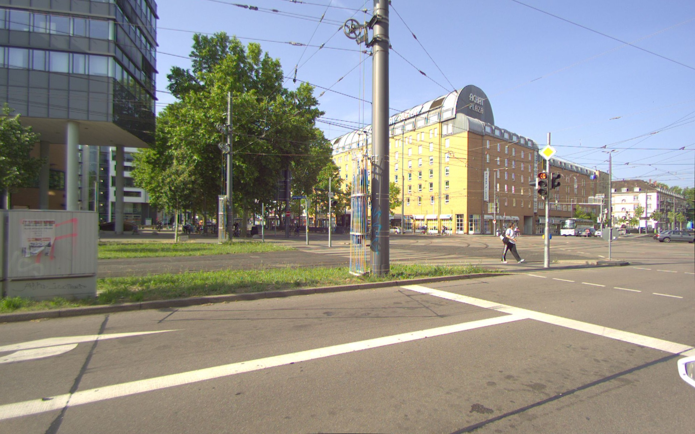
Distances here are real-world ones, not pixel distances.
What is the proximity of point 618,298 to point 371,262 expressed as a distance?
5.09 meters

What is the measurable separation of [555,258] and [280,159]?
30.2m

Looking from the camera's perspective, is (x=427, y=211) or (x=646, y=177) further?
(x=427, y=211)

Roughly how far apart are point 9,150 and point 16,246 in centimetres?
1460

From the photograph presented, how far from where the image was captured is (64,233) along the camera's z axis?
6.00 metres

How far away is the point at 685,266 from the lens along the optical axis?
12731 mm

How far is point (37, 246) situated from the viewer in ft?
19.1

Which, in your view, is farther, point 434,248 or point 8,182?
point 434,248

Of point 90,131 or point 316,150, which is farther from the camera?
point 316,150

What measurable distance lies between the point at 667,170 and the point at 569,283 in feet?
88.8

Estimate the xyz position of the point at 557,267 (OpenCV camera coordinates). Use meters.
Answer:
(6.65, 1.47, 11.43)

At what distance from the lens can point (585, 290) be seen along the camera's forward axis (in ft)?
24.8

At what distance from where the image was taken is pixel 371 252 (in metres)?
8.85

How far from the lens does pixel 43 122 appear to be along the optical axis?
3264 centimetres

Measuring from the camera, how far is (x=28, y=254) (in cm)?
578

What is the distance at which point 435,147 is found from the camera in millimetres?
75128

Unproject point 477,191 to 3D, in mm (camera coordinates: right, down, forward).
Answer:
(25627, -5343, 71711)

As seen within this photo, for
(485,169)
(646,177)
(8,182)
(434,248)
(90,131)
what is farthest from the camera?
(485,169)

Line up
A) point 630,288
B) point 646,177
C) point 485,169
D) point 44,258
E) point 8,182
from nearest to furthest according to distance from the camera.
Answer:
point 44,258, point 630,288, point 8,182, point 646,177, point 485,169

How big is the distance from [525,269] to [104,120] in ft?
117

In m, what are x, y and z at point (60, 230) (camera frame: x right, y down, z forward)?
(-4.87, 0.18, 5.98)

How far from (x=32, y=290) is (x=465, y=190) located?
227 ft

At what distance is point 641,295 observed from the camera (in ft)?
24.1
